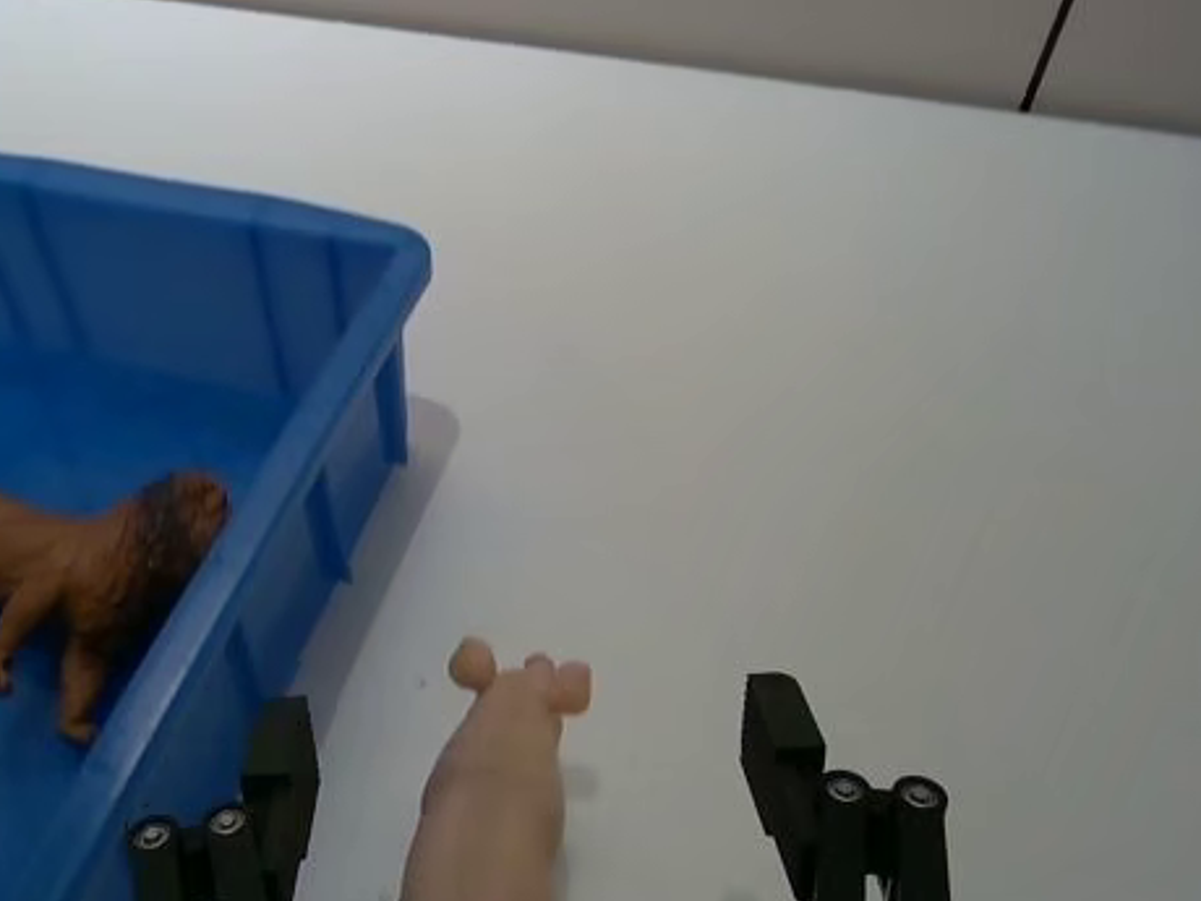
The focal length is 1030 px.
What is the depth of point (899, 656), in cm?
28.0
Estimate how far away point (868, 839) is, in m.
0.14
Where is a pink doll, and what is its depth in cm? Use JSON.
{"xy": [499, 779], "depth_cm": 19.9}
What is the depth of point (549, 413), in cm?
33.9
